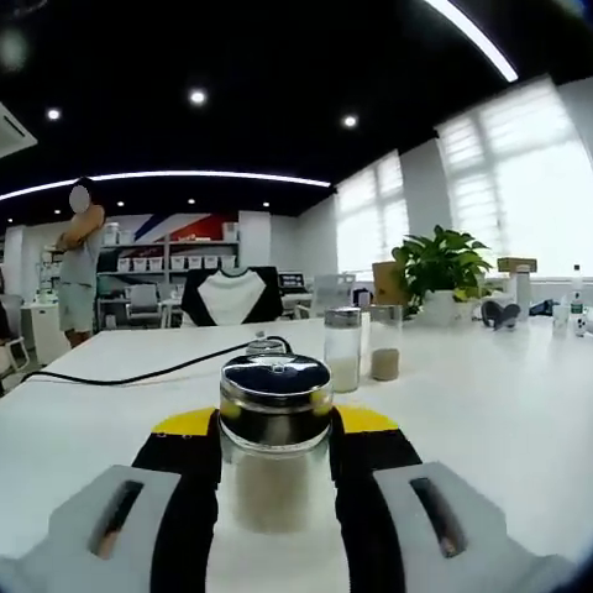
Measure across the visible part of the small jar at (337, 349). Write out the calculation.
Actual size ≈ 5.1 cm
Edge pixels: (325, 349), (360, 349)
Size in pixels = 360 - 325 = 35 px
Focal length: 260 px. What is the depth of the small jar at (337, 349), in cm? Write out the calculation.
Distance = focal length · actual size / size in pixels = 260 · 5.1 / 35 = 37.9 cm
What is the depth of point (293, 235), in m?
5.815
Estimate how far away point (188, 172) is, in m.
3.484
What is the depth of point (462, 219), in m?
2.094
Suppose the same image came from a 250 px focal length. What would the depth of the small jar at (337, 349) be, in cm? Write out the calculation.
Distance = focal length · actual size / size in pixels = 250 · 5.1 / 35 = 36.4 cm
